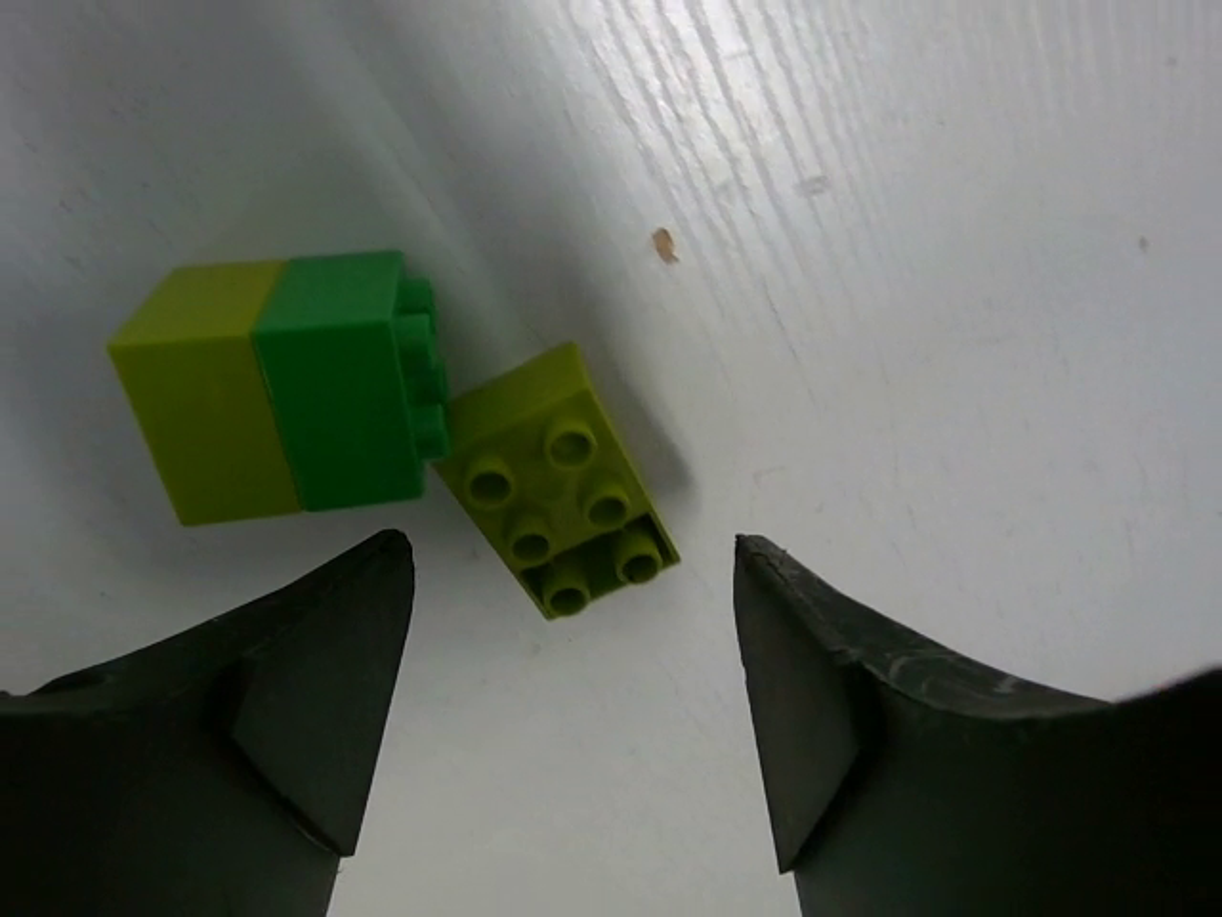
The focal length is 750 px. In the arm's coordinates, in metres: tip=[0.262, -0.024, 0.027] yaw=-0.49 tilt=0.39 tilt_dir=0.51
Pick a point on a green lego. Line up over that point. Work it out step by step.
Green lego: at (541, 472)
Where the gripper would land: (569, 550)
Offset right in the picture ≈ -0.005 m
Offset up in the picture ≈ 0.020 m
Picture right, in the arm's axes = (cos(yaw), sin(yaw)) = (cos(-0.49), sin(-0.49)) = (0.882, -0.471)
Picture up, in the arm's axes = (-sin(yaw), cos(yaw)) = (0.471, 0.882)
Move = offset right · picture right + offset up · picture up = -0.005 · (0.882, -0.471) + 0.020 · (0.471, 0.882) = (0.005, 0.020) m
New position = tip + move = (0.262, -0.024) + (0.005, 0.020) = (0.267, -0.004) m
Length of the move = √(0.005² + 0.020²) = 0.021 m
Lined up to begin with (within 0.02 m)? 0.021 ≥ 0.02, so no
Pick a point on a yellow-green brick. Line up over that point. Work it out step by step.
Yellow-green brick: at (184, 358)
Where the gripper would land: (569, 550)
Offset right in the picture ≈ -0.054 m
Offset up in the picture ≈ 0.053 m
Picture right, in the arm's axes = (cos(yaw), sin(yaw)) = (cos(-0.49), sin(-0.49)) = (0.882, -0.471)
Picture up, in the arm's axes = (-sin(yaw), cos(yaw)) = (0.471, 0.882)
Move = offset right · picture right + offset up · picture up = -0.054 · (0.882, -0.471) + 0.053 · (0.471, 0.882) = (-0.023, 0.072) m
New position = tip + move = (0.262, -0.024) + (-0.023, 0.072) = (0.239, 0.048) m
Length of the move = √((-0.023)² + 0.072²) = 0.076 m
Lined up to begin with (within 0.02 m)? 0.076 ≥ 0.02, so no
